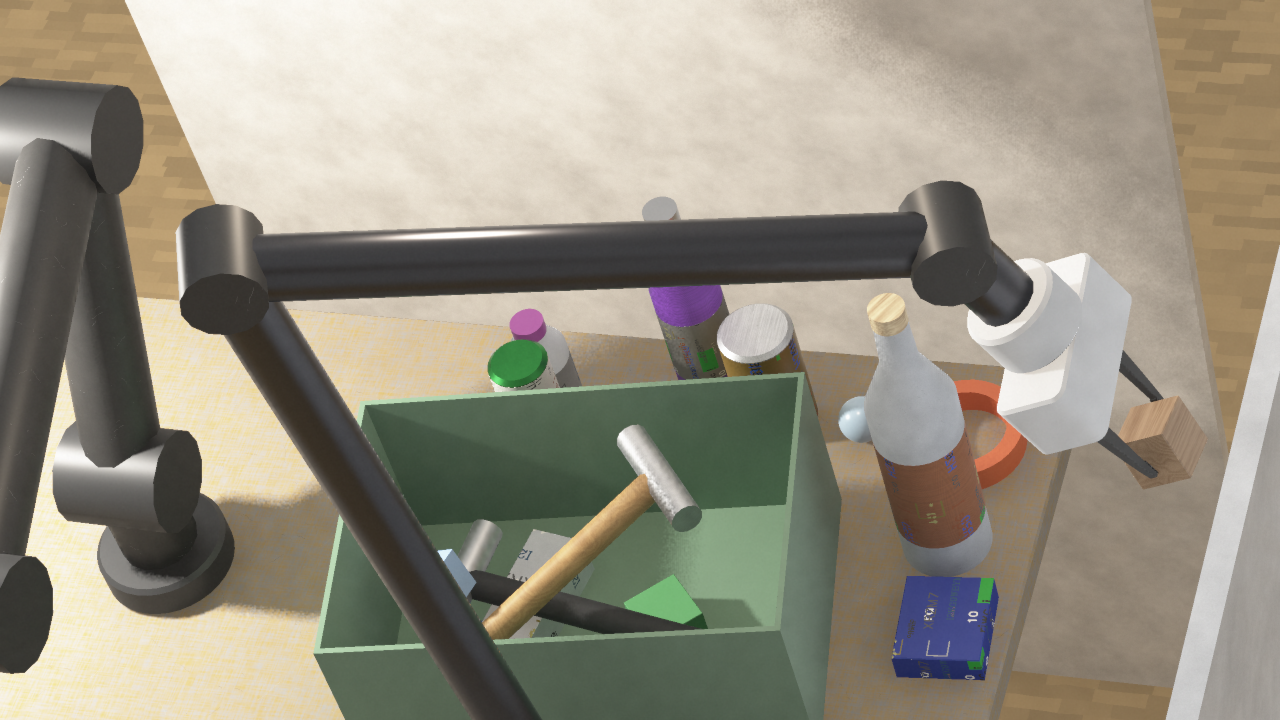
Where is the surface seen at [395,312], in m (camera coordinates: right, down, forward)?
(-0.256, -0.050, 4.079)

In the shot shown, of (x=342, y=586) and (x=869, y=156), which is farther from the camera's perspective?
(x=869, y=156)

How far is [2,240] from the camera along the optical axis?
309.8 centimetres

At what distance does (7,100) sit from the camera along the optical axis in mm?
3158

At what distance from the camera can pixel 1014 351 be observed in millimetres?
2671

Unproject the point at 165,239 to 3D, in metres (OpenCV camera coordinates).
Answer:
(-0.610, -0.155, 5.009)

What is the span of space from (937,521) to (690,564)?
237 millimetres

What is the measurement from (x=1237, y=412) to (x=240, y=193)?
3.947ft

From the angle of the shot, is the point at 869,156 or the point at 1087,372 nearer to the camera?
the point at 1087,372

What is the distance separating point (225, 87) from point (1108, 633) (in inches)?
43.97

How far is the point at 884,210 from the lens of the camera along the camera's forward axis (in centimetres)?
372.3

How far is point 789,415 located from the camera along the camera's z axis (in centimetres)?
321.8

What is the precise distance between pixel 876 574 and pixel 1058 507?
2.652ft

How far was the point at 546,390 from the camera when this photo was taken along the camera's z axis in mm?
3230

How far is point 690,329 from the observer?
10.887ft

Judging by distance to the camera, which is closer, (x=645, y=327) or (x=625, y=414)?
(x=625, y=414)

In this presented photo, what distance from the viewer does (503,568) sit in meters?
3.335
